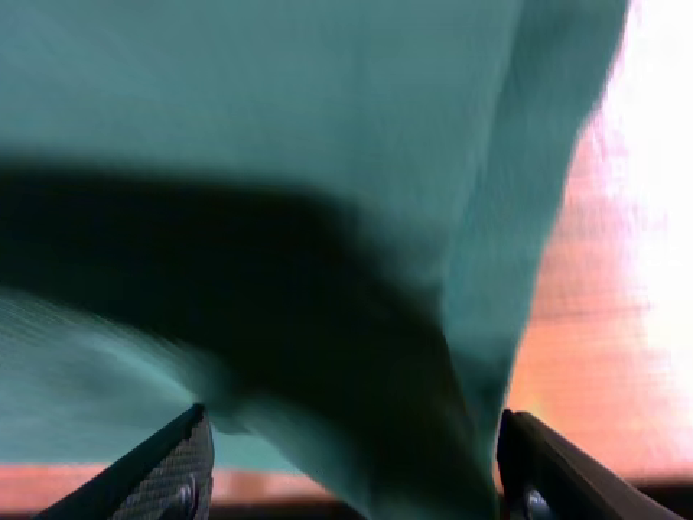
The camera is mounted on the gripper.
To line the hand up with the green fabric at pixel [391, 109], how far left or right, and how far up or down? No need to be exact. right: 5 millimeters / up: 60 millimeters
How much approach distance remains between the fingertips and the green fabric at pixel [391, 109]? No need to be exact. roughly 24 millimeters
